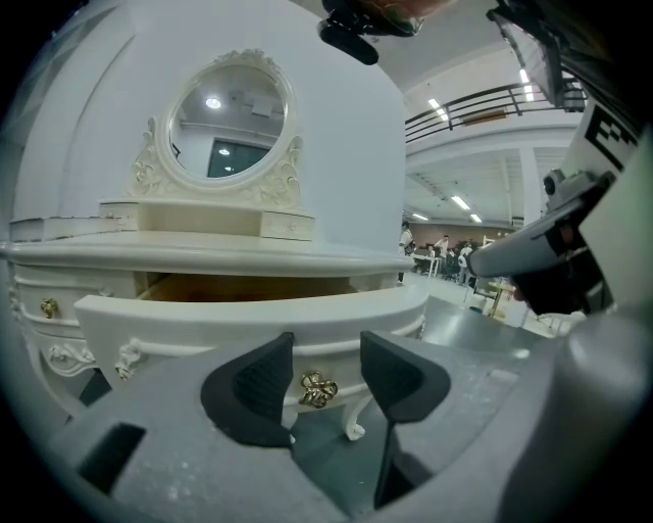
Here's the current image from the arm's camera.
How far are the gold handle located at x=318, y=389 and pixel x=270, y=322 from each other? Around 67 mm
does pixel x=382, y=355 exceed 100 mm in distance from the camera No
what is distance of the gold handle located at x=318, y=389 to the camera Around 99 mm
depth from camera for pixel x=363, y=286 Around 322 mm
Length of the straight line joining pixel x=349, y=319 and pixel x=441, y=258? Around 6132 mm
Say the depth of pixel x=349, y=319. Around 111 mm
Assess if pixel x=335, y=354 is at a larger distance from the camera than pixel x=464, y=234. No
